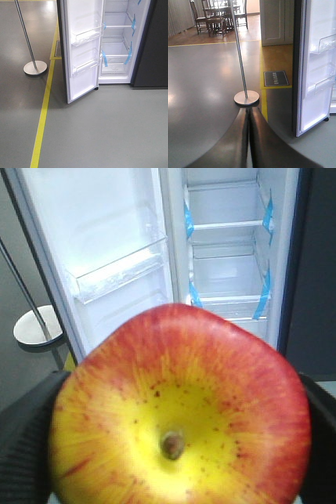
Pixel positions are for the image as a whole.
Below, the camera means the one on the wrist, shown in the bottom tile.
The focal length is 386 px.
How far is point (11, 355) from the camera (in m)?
1.83
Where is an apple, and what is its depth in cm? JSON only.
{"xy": [180, 402], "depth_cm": 9.4}
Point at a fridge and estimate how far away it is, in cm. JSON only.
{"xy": [229, 245], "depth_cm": 173.7}
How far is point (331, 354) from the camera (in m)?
1.45
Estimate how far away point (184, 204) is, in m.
1.30
